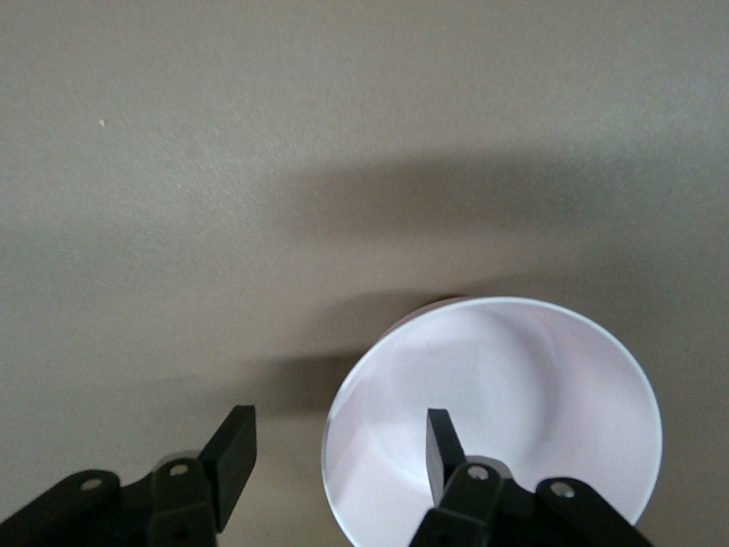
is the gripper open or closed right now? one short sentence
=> The gripper is open.
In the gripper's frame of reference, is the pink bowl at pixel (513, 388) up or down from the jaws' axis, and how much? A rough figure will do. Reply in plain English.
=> In the wrist camera image, the vertical offset of the pink bowl at pixel (513, 388) from the gripper's pointing line is 12 millimeters up.
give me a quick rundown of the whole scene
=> A round, open container with a white-pink interior sits on a plain grey-beige surface, toward the lower right. Two black gripper fingers come in from the bottom edge, with the right one overlapping the container in view. Soft shadows fall across the surface and nothing else is sitting on it.
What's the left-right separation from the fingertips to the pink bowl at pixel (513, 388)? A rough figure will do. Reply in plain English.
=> The TCP must translate sideways to align with the pink bowl at pixel (513, 388), by 73 millimeters to the right.
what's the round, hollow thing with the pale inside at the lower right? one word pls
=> Cup
